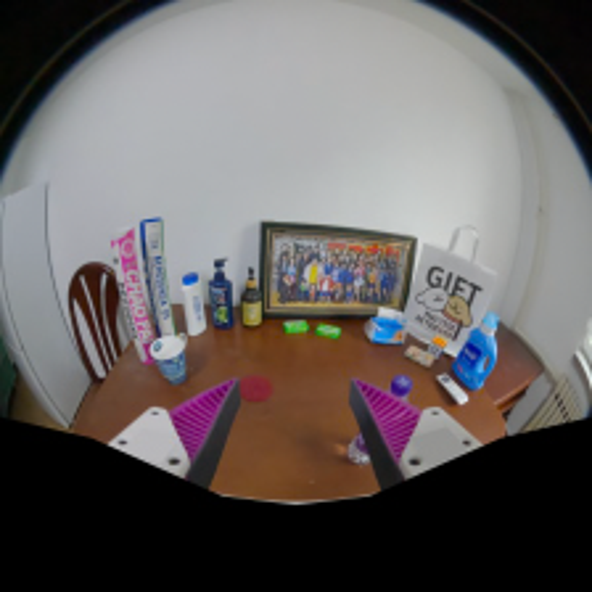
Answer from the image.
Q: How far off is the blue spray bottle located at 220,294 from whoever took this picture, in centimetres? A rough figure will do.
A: 70 centimetres
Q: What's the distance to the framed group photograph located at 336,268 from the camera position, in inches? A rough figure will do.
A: 33 inches
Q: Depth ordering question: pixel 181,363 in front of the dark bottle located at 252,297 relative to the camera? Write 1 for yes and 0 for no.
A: 1
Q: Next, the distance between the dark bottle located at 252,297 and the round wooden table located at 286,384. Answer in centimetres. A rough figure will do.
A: 31 centimetres
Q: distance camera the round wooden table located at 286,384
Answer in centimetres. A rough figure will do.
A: 57 centimetres
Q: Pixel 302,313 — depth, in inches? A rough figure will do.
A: 34 inches
